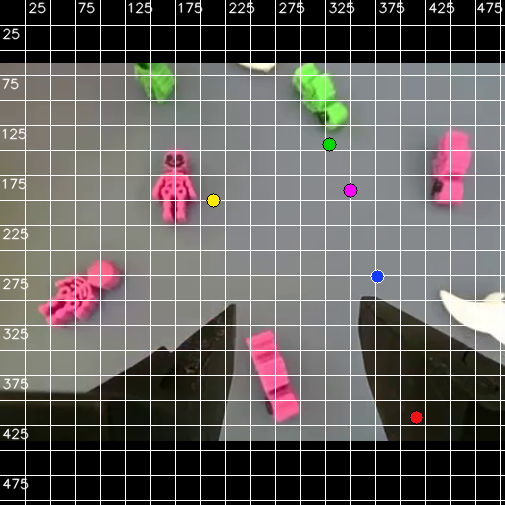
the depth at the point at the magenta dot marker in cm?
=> around 19.1 centimetres
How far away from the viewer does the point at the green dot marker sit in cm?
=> around 19.8 centimetres
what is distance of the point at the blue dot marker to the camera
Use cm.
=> around 17.8 centimetres
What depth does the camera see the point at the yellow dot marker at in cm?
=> around 18.7 centimetres
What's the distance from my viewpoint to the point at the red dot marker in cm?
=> around 7.4 centimetres
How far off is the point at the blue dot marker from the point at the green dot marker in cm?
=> around 7.0 centimetres
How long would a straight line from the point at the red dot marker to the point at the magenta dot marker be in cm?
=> around 13.3 centimetres
